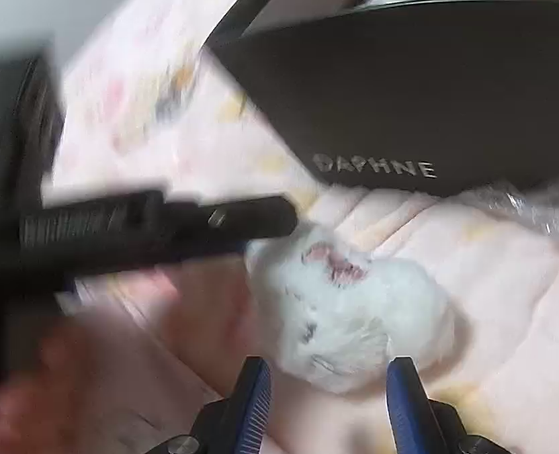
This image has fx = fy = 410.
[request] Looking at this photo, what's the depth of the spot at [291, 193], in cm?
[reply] ~24.4 centimeters
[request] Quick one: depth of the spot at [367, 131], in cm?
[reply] ~19.1 centimeters
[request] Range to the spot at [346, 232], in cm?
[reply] ~21.0 centimeters
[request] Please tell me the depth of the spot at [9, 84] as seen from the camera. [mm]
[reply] ~128 millimeters
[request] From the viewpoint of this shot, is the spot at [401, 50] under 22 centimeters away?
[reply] yep
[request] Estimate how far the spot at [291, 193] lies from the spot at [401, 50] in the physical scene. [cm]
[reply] ~12.1 centimeters
